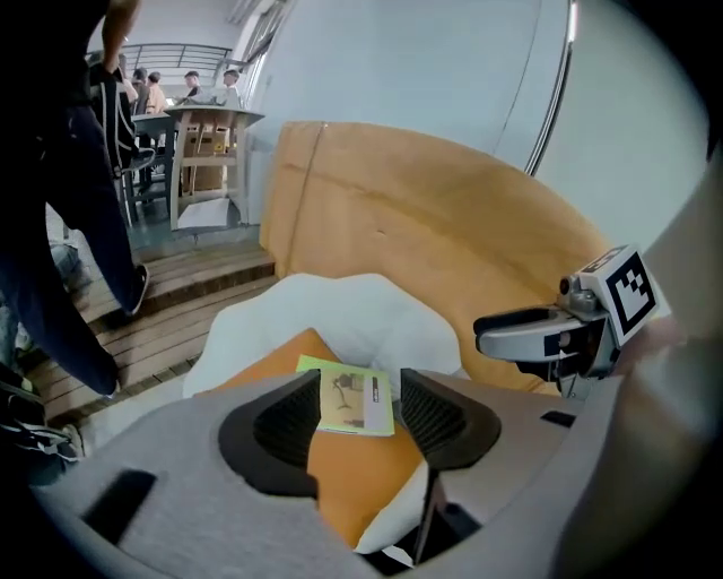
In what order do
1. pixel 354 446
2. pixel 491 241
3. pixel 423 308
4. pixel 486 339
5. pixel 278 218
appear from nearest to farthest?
pixel 486 339
pixel 354 446
pixel 491 241
pixel 423 308
pixel 278 218

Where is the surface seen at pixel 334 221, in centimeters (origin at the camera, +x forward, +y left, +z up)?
(69.5, 11.8, 28.5)

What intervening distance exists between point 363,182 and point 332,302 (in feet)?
1.467

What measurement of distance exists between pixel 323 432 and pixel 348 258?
1.964 ft

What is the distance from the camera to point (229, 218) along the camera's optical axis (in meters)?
1.063

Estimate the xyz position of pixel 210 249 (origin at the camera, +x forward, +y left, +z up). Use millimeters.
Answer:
(883, 992, 251)

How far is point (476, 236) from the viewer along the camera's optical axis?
1.346 feet

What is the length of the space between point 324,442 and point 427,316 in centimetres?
43.2

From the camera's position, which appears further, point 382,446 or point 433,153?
point 433,153

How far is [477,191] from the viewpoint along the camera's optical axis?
1.213ft

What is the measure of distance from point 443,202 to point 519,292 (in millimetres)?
331

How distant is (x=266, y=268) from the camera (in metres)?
1.020

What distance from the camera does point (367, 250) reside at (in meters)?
0.643

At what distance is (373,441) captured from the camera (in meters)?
0.313

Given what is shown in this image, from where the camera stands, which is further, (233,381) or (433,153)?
(433,153)

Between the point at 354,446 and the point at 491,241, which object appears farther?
the point at 491,241

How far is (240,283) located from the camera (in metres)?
0.904

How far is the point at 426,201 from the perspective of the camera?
1.519ft

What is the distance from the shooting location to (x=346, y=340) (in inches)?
20.83

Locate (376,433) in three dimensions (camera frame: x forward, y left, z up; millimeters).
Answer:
(306, -31, -321)

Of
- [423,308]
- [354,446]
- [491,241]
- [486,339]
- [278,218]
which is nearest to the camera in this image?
[486,339]

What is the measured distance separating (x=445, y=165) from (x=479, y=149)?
0.113 meters

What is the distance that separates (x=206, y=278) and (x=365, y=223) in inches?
34.59
